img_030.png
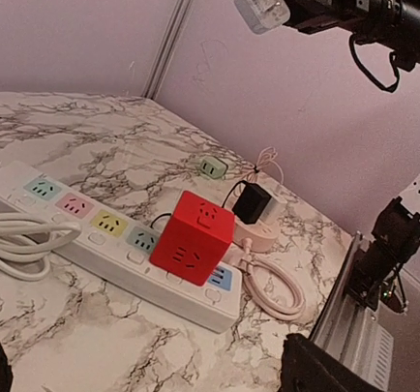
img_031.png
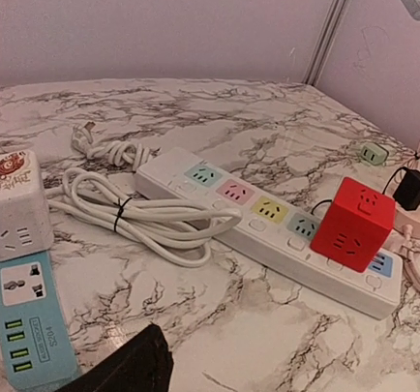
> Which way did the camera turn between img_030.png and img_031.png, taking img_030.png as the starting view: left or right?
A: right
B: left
B: left
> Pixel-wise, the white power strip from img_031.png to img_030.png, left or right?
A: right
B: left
B: left
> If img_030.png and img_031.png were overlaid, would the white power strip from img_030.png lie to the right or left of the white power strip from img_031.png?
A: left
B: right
A: left
